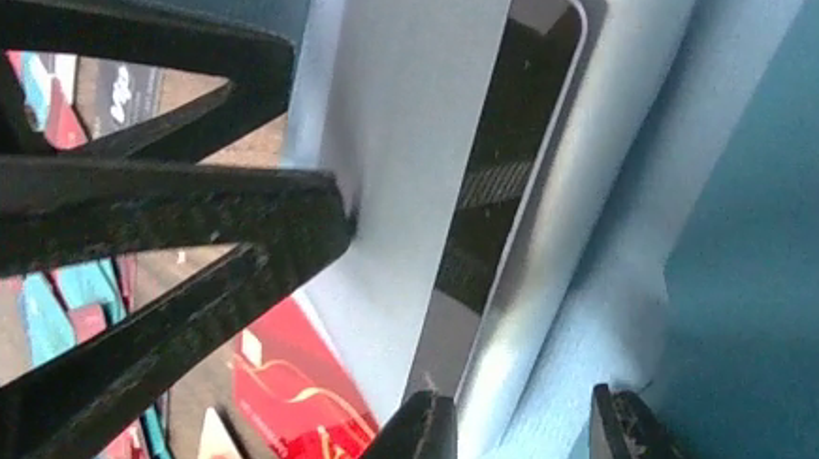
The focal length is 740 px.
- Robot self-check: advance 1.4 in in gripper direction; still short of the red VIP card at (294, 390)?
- Yes.
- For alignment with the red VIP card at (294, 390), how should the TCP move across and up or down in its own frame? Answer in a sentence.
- To center the red VIP card at (294, 390) on the tool axis, the gripper moves 60 mm left and 64 mm down.
